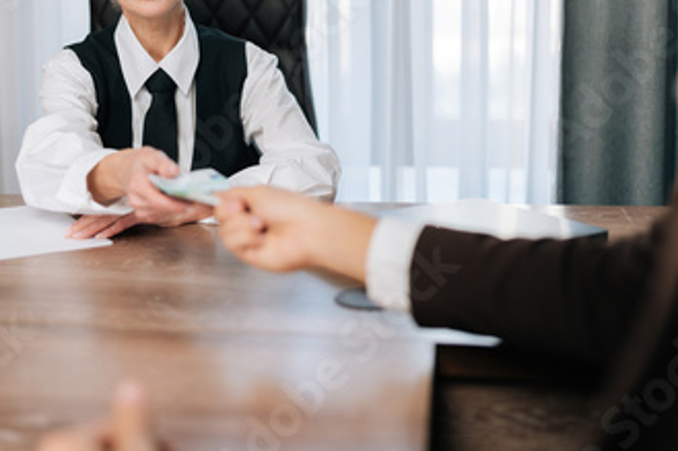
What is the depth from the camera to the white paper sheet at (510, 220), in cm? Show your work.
Edge pixels: (388, 212), (606, 234)
Real span across the view ≈ 33.8 cm
Apparent span = √((606 − 388)² + (234 − 212)²) = 219 px
Focal length ≈ 910 px
Depth = focal length × real span ÷ apparent span = 910 × 33.8 ÷ 219 = 140.4 cm
